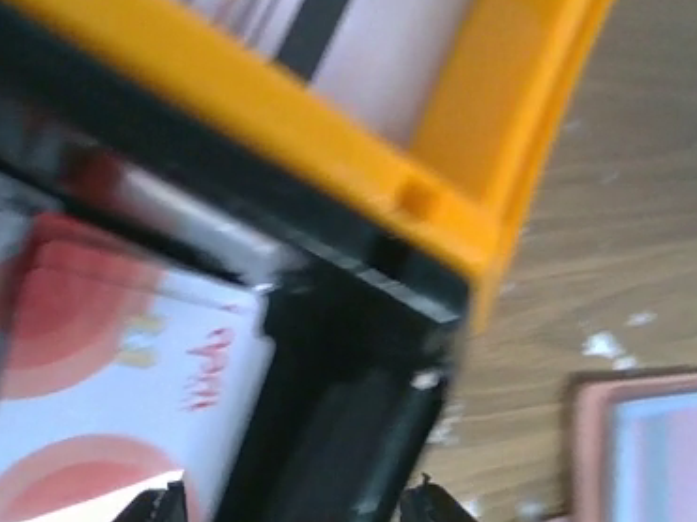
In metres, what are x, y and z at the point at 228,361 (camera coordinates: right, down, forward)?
(-0.028, 0.024, 0.171)

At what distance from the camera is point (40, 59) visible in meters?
0.091

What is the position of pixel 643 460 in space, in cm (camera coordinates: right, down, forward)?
(9.3, 6.4, 24.1)

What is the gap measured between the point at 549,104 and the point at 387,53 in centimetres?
4.1

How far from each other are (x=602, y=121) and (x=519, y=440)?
0.105 metres

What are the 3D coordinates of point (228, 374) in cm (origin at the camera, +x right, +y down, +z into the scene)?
(-2.8, 2.7, 17.1)

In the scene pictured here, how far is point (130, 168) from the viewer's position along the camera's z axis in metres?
0.104

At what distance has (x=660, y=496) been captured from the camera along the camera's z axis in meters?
0.244

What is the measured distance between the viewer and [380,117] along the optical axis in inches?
7.40

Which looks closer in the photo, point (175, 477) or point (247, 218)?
point (247, 218)

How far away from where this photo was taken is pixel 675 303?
0.260 meters

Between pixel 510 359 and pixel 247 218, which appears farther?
pixel 510 359

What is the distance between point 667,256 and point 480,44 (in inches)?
4.47

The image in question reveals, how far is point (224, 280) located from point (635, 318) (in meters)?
0.148

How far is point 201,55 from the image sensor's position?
0.325 ft

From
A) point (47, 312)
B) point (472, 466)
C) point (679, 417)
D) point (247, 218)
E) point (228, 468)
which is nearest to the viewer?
point (247, 218)

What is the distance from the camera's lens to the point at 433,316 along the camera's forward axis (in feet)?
0.390

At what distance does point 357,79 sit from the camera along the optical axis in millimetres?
183

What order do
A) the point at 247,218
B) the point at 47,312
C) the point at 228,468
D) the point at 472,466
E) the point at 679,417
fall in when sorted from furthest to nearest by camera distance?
the point at 679,417
the point at 472,466
the point at 228,468
the point at 47,312
the point at 247,218

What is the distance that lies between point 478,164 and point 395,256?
0.065 meters

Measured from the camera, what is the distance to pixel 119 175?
11.3cm

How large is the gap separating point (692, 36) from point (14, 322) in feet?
0.778

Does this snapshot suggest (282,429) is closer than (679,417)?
Yes
